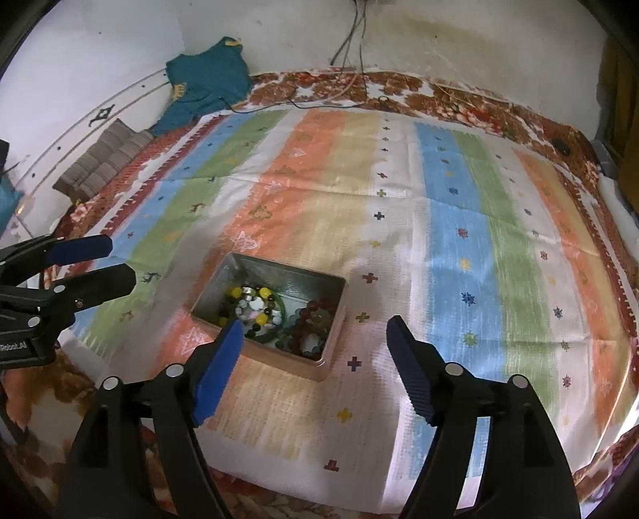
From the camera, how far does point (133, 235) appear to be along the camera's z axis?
38.7cm

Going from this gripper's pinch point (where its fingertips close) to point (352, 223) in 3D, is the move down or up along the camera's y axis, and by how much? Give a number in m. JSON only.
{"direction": "up", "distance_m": 0.094}

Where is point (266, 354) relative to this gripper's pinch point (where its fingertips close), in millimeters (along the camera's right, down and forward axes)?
(-49, 50, 82)

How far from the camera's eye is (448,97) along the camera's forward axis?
667 mm

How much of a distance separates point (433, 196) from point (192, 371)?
0.44 meters

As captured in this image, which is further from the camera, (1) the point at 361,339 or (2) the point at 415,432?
(1) the point at 361,339

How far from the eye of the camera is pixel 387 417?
0.632ft

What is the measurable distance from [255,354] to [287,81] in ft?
3.38

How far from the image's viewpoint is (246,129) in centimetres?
60.9

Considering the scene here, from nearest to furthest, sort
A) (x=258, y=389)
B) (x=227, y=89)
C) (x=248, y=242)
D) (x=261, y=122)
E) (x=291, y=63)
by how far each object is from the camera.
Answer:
(x=258, y=389) < (x=248, y=242) < (x=261, y=122) < (x=227, y=89) < (x=291, y=63)

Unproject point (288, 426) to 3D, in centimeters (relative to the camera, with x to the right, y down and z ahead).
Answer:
(-3.0, 16.2, 20.0)

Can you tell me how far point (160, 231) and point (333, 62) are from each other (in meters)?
0.97

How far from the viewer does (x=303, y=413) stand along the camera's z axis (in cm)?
21.0

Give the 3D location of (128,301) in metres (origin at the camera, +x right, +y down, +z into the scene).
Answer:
(-0.297, 0.063, 0.295)

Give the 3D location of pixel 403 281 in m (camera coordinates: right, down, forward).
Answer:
(0.108, 0.026, 0.302)

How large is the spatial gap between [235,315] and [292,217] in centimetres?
17.9

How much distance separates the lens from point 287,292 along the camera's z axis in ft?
0.96

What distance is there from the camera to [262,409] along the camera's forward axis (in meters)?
0.21

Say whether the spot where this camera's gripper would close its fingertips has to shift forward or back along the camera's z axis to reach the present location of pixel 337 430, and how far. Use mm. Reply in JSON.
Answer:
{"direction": "forward", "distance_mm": 64}

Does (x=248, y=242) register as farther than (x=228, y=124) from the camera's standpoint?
No

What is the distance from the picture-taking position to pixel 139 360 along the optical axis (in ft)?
0.77

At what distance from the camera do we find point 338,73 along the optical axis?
81.1cm

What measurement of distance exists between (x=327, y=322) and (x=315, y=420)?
11.0 cm

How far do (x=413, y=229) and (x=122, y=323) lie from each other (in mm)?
463

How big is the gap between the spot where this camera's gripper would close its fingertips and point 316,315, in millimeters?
150

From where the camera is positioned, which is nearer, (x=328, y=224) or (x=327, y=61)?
(x=328, y=224)

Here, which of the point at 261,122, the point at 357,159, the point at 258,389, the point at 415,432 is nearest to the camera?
the point at 415,432
